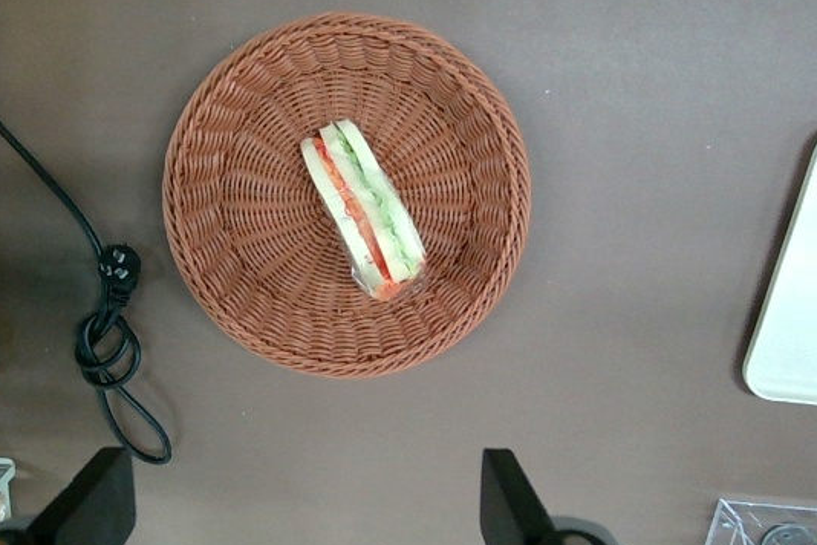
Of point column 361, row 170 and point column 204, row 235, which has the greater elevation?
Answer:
point column 361, row 170
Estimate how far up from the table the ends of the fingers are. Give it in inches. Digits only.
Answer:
15.0
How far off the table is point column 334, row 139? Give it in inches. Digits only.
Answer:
1.7
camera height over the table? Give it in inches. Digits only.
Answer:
20.6
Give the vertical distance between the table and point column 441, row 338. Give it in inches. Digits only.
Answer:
2.3
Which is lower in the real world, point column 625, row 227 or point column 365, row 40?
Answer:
point column 625, row 227
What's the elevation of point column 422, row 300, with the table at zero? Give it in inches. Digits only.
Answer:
0.8
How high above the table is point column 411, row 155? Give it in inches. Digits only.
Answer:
0.8
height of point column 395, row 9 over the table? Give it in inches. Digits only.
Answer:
0.0
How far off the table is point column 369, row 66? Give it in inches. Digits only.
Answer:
0.6
